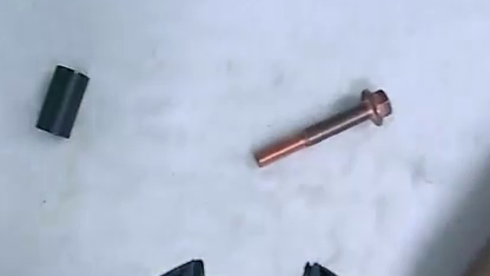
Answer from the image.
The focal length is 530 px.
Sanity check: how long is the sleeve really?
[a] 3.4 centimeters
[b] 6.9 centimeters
[a]
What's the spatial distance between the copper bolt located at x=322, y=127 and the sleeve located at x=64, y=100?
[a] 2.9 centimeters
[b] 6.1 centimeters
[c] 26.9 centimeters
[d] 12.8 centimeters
[d]
